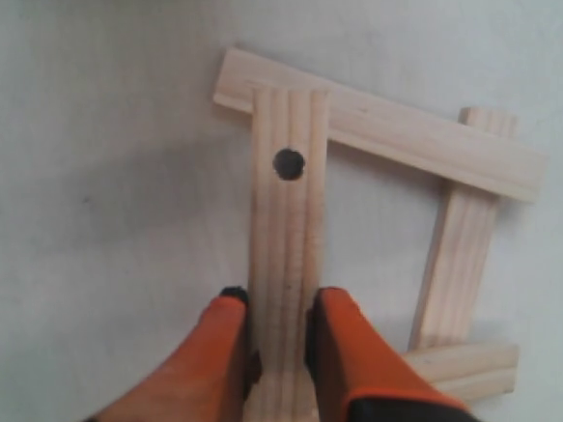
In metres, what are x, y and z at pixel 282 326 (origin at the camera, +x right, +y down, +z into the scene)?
(0.000, 0.025, 0.102)

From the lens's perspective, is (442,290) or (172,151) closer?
(172,151)

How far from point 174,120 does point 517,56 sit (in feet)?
0.390

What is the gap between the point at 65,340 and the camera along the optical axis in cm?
15.1

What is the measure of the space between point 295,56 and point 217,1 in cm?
2.8

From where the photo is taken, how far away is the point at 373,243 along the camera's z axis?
0.541 feet

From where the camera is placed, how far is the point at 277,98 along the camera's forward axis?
0.101 metres

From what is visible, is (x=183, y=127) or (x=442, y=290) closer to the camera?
(x=183, y=127)

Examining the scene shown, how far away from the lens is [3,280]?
0.145 m

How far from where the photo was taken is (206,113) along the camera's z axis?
5.81 inches

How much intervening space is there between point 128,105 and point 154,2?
1.23 inches

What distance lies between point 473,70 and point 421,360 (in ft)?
0.340

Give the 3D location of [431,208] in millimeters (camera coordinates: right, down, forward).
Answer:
(52, -1, 167)

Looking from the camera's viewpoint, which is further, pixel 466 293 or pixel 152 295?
pixel 466 293

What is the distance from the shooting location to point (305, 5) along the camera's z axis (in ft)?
0.485

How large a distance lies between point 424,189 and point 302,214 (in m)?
0.076

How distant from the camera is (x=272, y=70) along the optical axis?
148 mm

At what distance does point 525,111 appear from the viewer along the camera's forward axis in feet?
0.552

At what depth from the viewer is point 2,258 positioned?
144mm

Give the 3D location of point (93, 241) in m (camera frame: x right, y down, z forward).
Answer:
(-0.058, 0.009, 0.148)

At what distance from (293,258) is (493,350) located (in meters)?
0.114
